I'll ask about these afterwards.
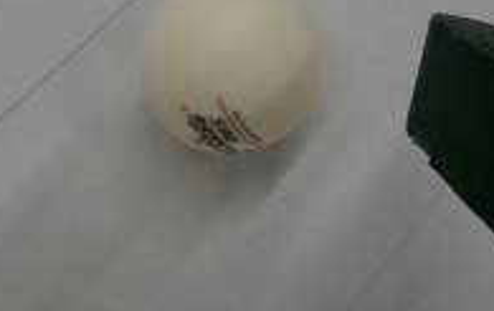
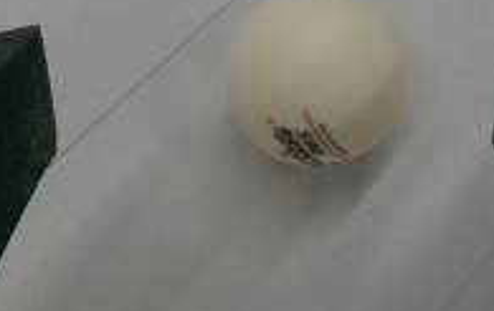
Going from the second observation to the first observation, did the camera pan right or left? right
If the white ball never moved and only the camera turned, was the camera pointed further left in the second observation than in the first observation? yes
